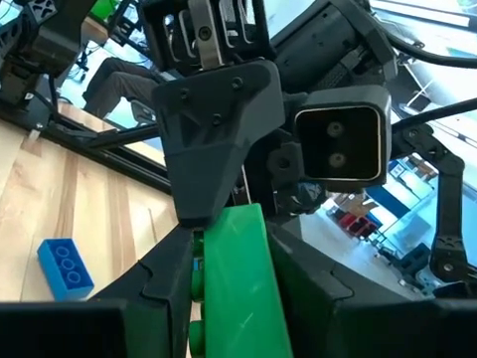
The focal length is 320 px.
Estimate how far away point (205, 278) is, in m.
0.087
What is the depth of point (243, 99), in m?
0.139
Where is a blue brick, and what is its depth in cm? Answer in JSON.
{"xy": [71, 282], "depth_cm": 30.8}
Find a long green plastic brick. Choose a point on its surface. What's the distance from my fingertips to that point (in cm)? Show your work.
Where the fingertips would meet: pixel (229, 238), depth ≈ 11.0 cm
Long green plastic brick: pixel (244, 328), depth ≈ 7.5 cm
Ahead = object depth − fingertip depth = 7.5 − 11.0 = -3.5 cm
Right of the fingertips ≈ 0.0 cm
Down from the fingertips ≈ 1.5 cm
Total distance = √(ahead² + right² + down²) = √((-3.5)² + 0.0² + 1.5²) = 3.8 cm
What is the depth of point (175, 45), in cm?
16.5
